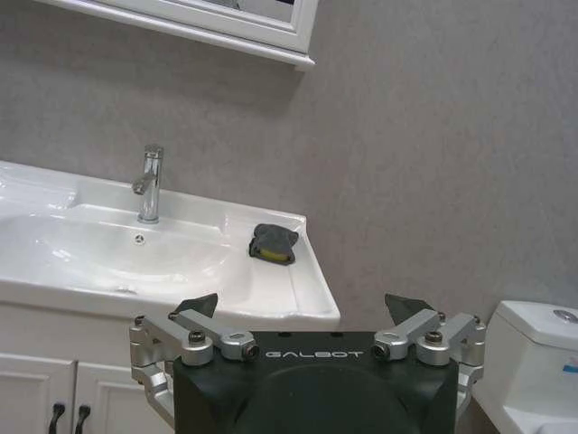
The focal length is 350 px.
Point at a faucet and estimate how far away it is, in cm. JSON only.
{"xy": [147, 185], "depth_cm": 74.5}
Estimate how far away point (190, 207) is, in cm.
90.7
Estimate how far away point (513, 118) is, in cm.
89.1
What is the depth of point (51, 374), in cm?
52.0
